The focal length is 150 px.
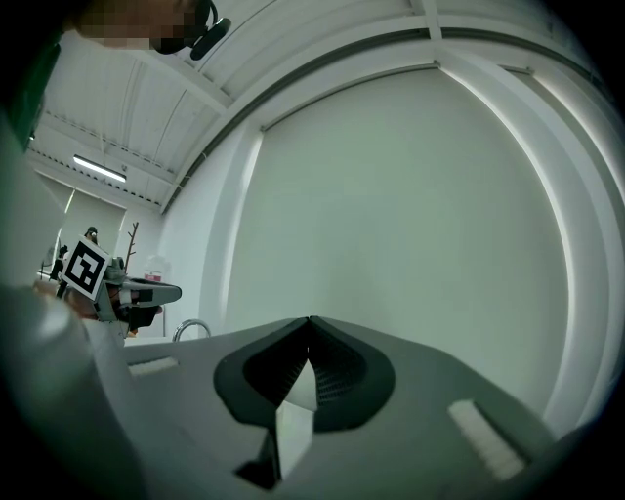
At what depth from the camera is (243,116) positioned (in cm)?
123.7

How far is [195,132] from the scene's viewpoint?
1361 millimetres

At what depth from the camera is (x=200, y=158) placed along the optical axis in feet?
5.741
